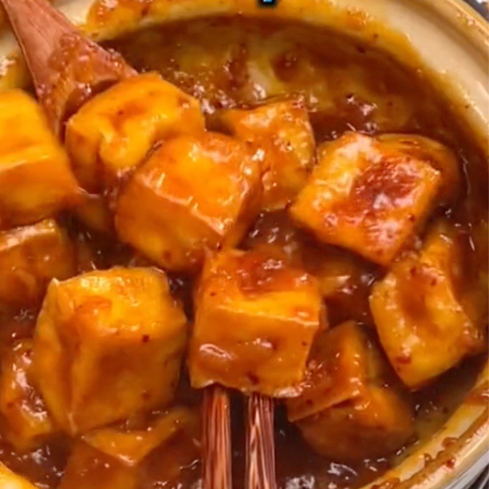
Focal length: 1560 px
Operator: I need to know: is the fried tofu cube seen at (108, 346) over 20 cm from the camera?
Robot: yes
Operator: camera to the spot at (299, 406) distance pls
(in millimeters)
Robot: 306 mm
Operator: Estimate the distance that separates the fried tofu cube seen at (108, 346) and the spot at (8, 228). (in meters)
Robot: 0.035 m
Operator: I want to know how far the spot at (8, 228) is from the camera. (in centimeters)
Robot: 31.0 cm
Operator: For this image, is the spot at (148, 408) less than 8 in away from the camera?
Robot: no
